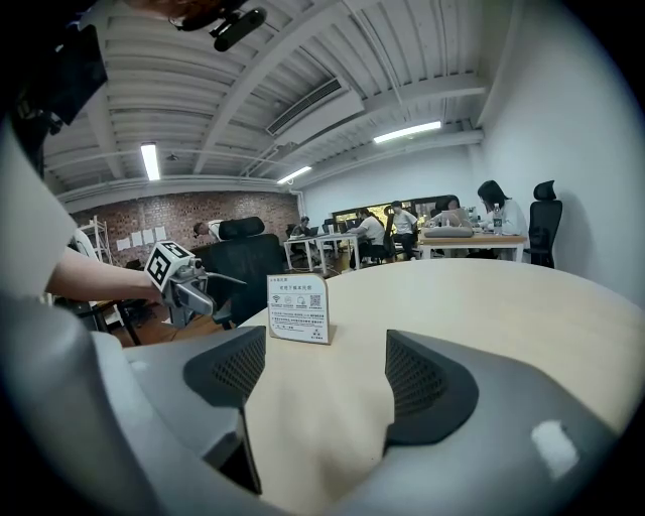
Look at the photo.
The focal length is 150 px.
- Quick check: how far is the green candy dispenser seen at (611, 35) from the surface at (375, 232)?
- I'd need a view that shows the green candy dispenser, and this one doesn't.
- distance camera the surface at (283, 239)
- It's roughly 4.97 m from the lens.
